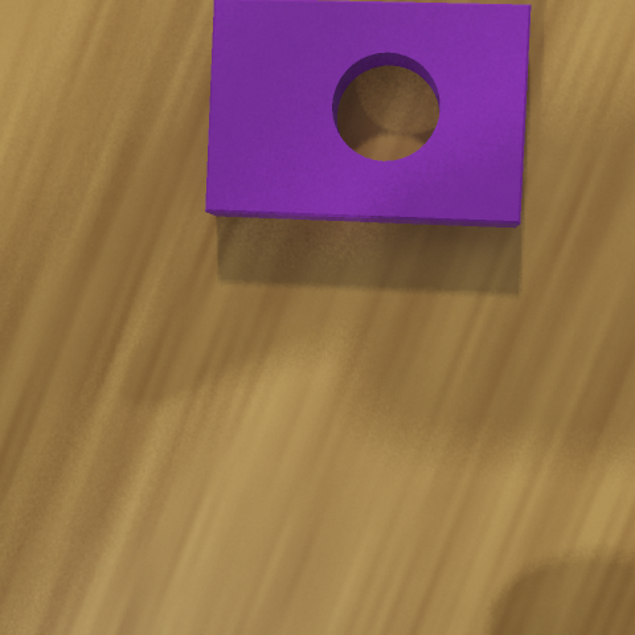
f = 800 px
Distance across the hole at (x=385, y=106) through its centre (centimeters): 2.1
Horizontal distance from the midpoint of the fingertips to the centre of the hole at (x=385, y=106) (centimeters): 8.5
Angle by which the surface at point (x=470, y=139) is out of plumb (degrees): 90
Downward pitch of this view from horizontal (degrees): 82
